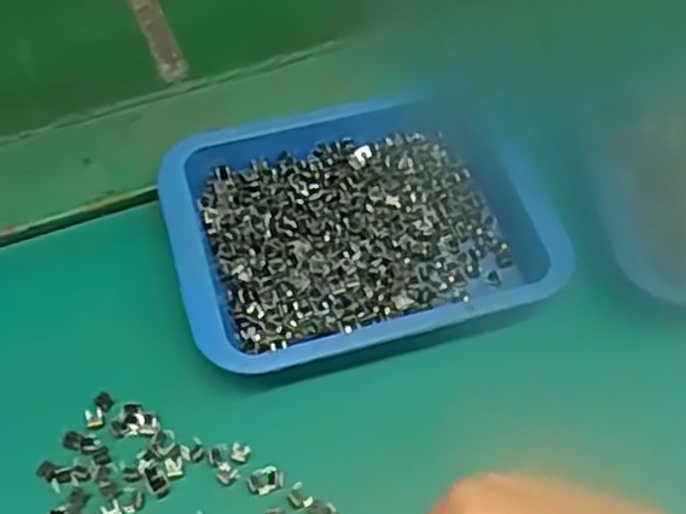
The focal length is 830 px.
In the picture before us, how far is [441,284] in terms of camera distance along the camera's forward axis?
0.35 meters

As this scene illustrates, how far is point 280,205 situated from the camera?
363mm

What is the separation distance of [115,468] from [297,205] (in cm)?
13.3

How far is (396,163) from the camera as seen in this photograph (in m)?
0.38

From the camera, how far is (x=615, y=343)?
0.35 metres

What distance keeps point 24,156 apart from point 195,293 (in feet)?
0.39

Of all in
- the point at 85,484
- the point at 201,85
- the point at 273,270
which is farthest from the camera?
the point at 201,85

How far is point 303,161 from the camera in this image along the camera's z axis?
0.38 meters

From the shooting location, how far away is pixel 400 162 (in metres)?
0.38

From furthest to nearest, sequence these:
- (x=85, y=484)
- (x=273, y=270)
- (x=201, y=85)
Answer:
(x=201, y=85) > (x=273, y=270) > (x=85, y=484)

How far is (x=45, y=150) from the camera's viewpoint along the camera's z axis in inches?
14.98

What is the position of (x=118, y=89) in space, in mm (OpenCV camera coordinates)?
(-113, -85, 414)

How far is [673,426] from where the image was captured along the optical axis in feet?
1.10

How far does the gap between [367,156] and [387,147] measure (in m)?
0.01

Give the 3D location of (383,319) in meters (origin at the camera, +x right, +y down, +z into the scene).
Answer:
(0.017, 0.026, 0.340)

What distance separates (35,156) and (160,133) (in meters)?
0.06

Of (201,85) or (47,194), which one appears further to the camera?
(201,85)

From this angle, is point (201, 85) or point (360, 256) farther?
point (201, 85)

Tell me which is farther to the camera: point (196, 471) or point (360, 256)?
point (360, 256)

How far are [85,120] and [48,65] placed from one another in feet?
0.19

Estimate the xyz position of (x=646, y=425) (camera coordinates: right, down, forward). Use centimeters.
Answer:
(12.2, 6.8, 33.6)

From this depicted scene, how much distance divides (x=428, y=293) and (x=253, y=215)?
83 millimetres

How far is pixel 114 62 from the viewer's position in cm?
42.5
